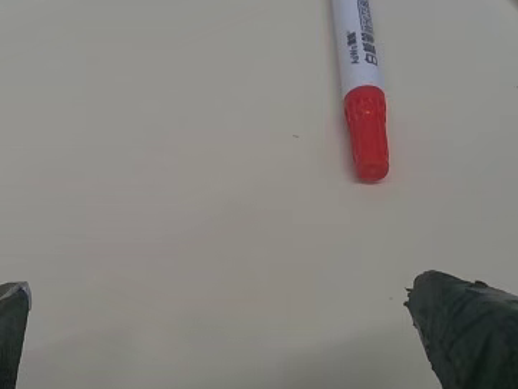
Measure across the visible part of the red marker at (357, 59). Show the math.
Physical span ≈ 1.3 cm
Edges: (337, 63), (377, 57)
Span in pixels = √((377 − 337)² + (63 − 57)²) = 40 px
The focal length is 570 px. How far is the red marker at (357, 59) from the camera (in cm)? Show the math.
Distance = focal length × physical span ÷ span in pixels = 570 × 1.3 ÷ 40 = 18.5 cm
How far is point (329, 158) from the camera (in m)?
0.180
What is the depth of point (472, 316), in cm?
8.2
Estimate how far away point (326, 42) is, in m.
0.218
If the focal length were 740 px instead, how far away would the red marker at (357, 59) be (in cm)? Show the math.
Distance = focal length × physical span ÷ span in pixels = 740 × 1.3 ÷ 40 = 24.1 cm
